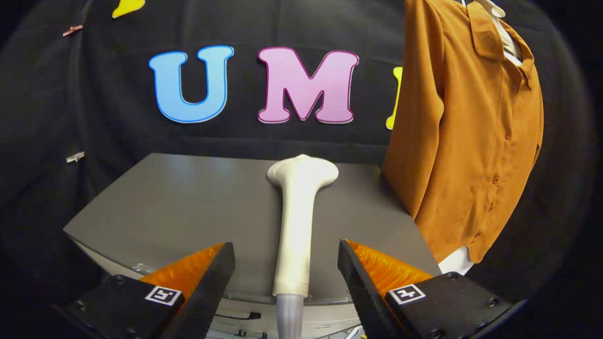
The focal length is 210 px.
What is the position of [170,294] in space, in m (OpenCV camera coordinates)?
(-0.054, 0.064, 0.064)

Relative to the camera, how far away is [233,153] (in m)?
0.818

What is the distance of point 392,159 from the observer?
0.358 metres

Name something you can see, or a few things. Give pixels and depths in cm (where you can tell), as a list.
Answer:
- white hanger (496, 17)
- orange-brown button shirt (466, 129): 25.1 cm
- grey table (172, 207): 30.6 cm
- white garment steamer (297, 219): 26.5 cm

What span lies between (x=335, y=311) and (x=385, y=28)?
99.4cm

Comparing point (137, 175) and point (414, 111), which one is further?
point (137, 175)

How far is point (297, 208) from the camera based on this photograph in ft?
0.941

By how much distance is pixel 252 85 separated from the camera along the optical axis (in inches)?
27.39

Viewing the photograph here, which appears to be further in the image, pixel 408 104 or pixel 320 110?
pixel 320 110

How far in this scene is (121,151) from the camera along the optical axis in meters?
0.709

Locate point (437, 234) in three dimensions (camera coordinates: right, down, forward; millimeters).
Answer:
(251, 141, 319)

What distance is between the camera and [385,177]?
0.400 meters

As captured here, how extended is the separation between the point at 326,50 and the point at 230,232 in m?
0.741

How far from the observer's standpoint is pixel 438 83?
236mm

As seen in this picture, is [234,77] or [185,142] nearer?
[234,77]

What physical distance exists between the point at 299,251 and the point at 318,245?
0.060 metres

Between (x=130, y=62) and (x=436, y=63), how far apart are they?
0.976 meters

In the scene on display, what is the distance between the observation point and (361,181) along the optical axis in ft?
1.373
